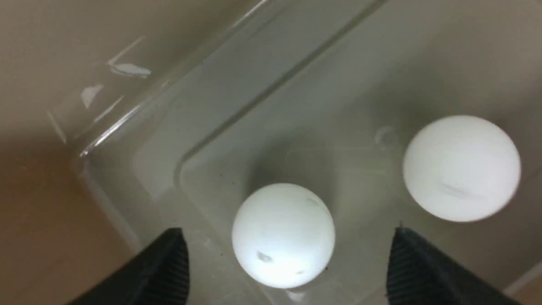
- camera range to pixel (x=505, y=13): 16.7 cm.
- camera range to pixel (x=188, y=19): 15.4 cm.
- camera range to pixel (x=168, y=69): 17.4 cm.
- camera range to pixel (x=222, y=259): 17.0 cm.
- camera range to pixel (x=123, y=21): 13.6 cm.
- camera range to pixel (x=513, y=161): 12.8 cm.
